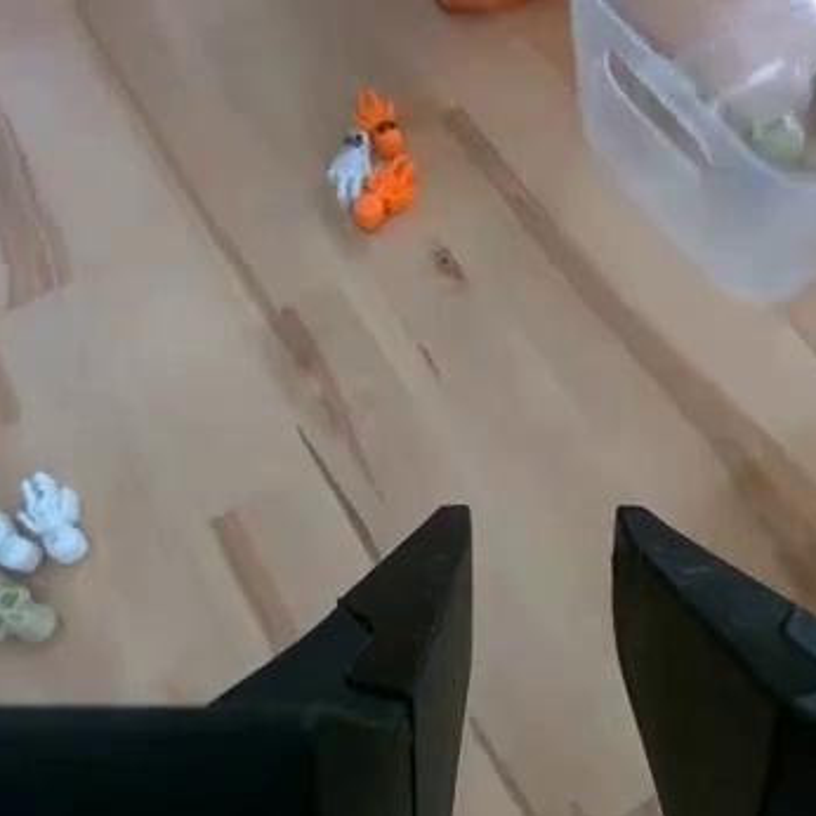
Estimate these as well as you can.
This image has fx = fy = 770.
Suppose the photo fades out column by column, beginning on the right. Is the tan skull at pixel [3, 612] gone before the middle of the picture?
no
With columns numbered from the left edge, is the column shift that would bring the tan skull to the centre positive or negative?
positive
